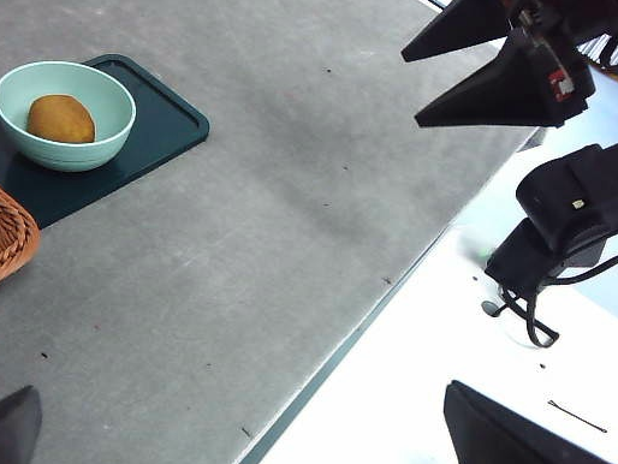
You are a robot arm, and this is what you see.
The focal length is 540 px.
Q: Is the gripper positioned left of the fruit @ <58, 117>?
A: no
Q: With this view, which vertical direction should the gripper go to line up with the fruit @ <58, 117>?
A: up
